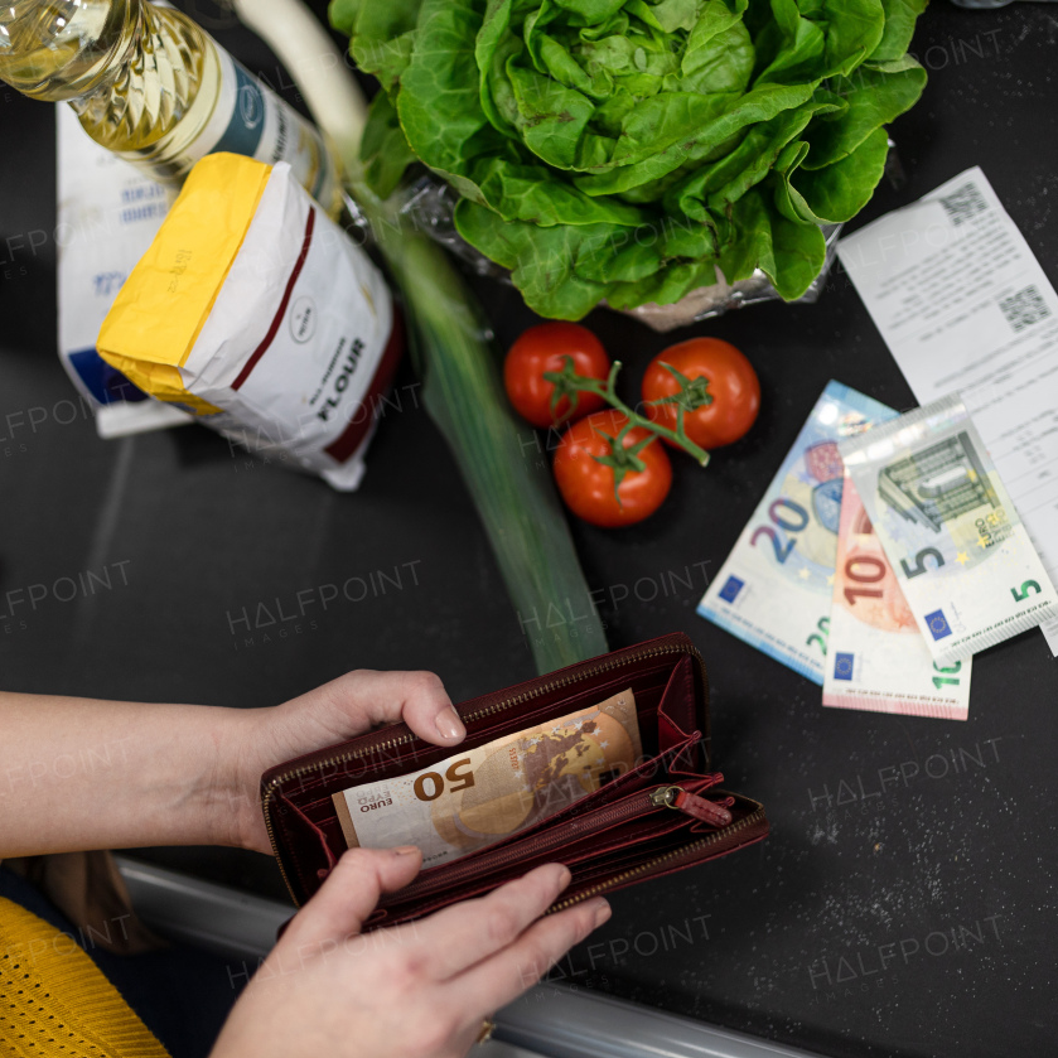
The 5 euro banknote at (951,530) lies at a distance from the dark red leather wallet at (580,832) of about 0.260m.
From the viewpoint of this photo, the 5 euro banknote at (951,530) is 0.579m away.
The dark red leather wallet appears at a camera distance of 0.453m.
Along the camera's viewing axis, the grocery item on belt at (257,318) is 0.505m out.
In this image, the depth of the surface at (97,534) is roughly 0.672m.
